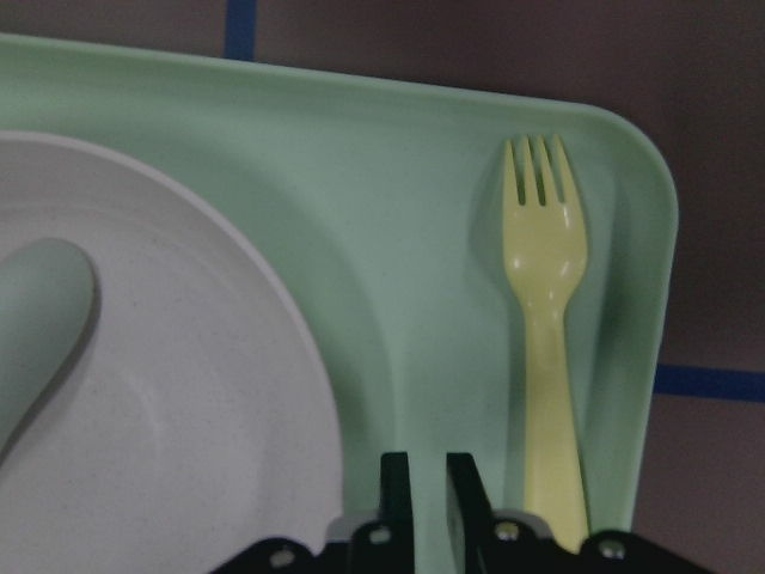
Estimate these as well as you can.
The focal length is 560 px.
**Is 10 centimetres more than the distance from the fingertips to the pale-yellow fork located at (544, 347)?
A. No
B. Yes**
B. Yes

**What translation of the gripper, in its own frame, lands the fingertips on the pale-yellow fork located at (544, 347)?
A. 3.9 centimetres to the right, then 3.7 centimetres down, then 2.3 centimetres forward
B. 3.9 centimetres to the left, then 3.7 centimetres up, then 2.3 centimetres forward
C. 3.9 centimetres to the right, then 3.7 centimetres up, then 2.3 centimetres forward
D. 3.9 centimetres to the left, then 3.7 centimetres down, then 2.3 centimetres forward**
C. 3.9 centimetres to the right, then 3.7 centimetres up, then 2.3 centimetres forward

